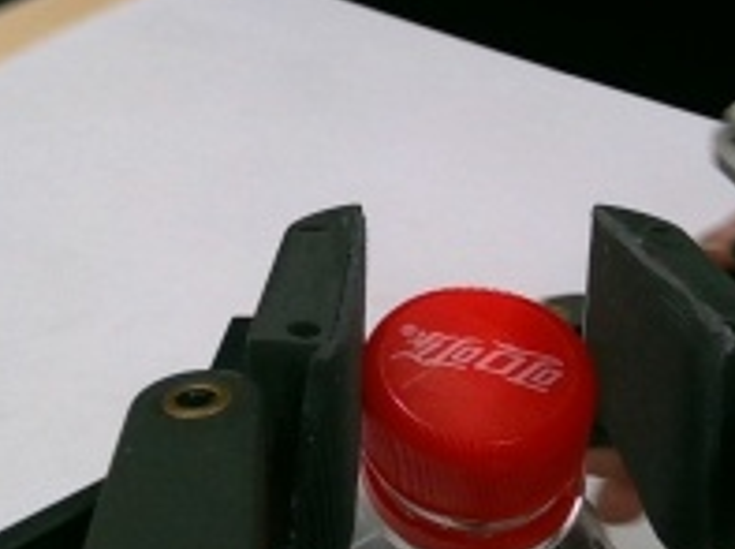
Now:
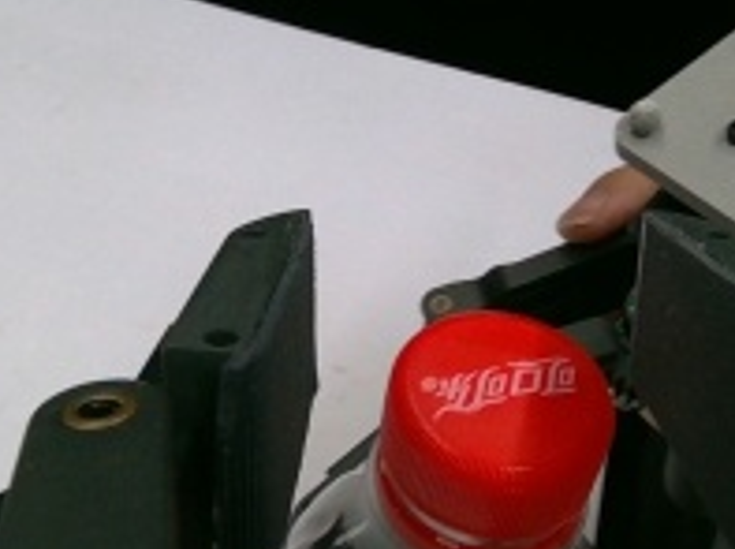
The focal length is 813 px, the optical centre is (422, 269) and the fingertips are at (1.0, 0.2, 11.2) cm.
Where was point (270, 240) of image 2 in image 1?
[330, 234]
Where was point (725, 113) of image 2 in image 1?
out of view
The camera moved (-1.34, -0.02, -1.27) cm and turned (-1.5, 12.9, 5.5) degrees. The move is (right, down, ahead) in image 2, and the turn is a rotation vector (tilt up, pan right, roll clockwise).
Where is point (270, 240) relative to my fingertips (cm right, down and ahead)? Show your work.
Same point in image 1: (330, 234)
Lens distortion: small
With the camera's turn undone = (330, 234) rotated by (1.5, -12.9, -5.5) degrees = (132, 229)
Shift in x = 132 − 270 = -138 px
Pixels from centre = 132 − 422 = -290 px
Depth = (focal length × move right − pixels from centre × move ahead) ÷ shift = (813 × (-1.34) − (-290) × (-1.27)) ÷ (-138) = (-1089.42 − 368.3) ÷ (-138) = -1457.72 ÷ (-138) = 10.6 cm
Right of the camera = (x − centre x) × depth ÷ focal length = (270 − 422) × 10.6 ÷ 813 = -2.0 cm
Down from the camera = (y − centre y) × depth ÷ focal length = (240 − 269) × 10.6 ÷ 813 = -0.4 cm
Offset = (right, down, depth) − fingertips = (-2.0, -0.4, 10.6) − (1.0, 0.2, 11.2) = (-3.0, -0.6, -0.6) cm
Is that point where the fingertips would close? maybe
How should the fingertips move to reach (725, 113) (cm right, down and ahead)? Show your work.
Same point in image 1: out of view, so can't triangulate
Depth by eye ≈ 14.7 cm
Right of the camera = (x − centre x) × depth ÷ focal length = (725 − 422) × 14.7 ÷ 813 = 5.5 cm
Down from the camera = (y − centre y) × depth ÷ focal length = (113 − 269) × 14.7 ÷ 813 = -2.8 cm
Offset = (right, down, depth) − fingertips = (5.5, -2.8, 14.7) − (1.0, 0.2, 11.2) = (4.5, -3.0, 3.5) cm
Is that point where the fingertips would close? no
